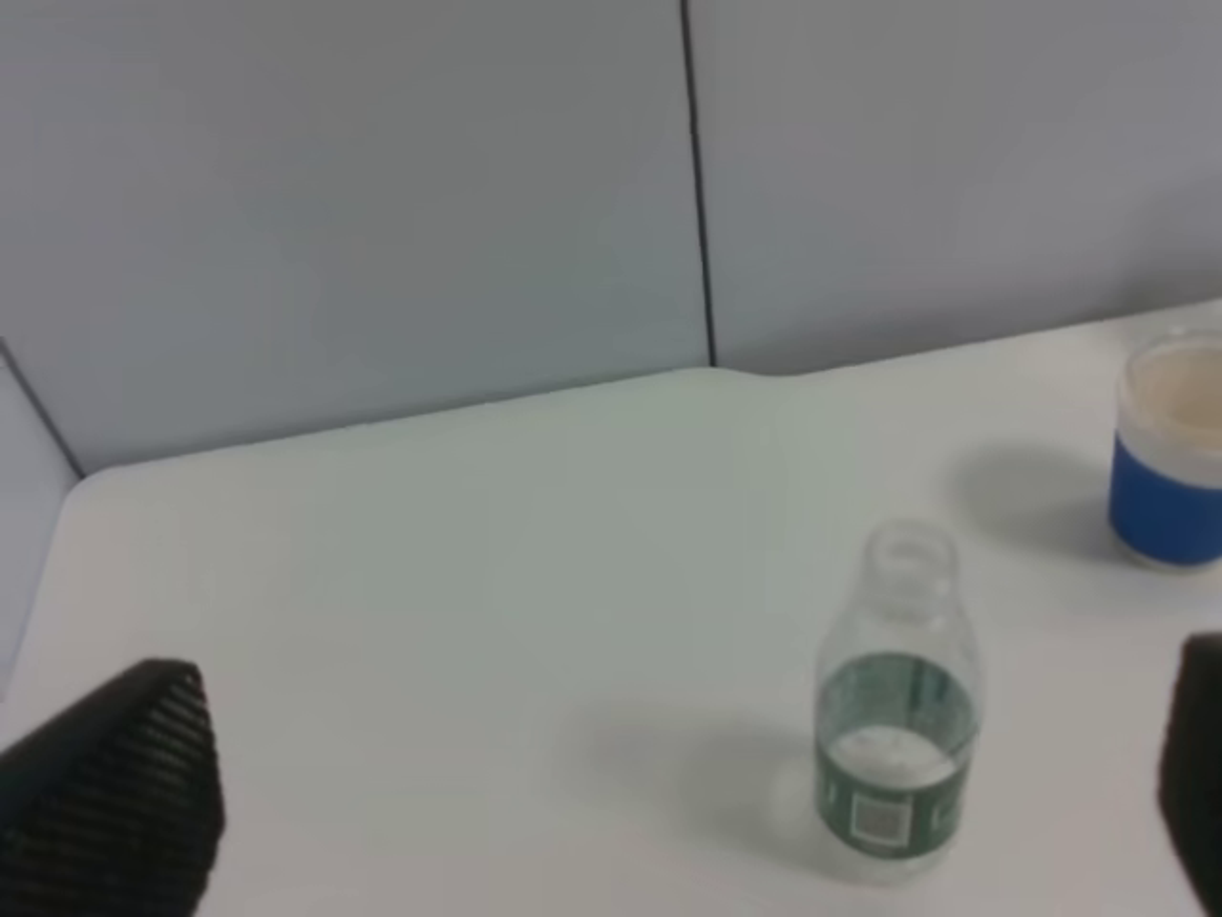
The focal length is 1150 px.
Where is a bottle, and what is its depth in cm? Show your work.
Pixel: (902, 679)
Edge pixels: (816, 703), (980, 703)
Span in pixels = 980 - 816 = 164 px
Physical span ~ 5.5 cm
Distance from the camera = focal length * physical span / span in pixels = 1150 * 5.5 / 164 = 38.6 cm
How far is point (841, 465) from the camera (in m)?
0.64
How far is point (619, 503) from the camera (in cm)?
63.6
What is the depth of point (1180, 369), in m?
0.54
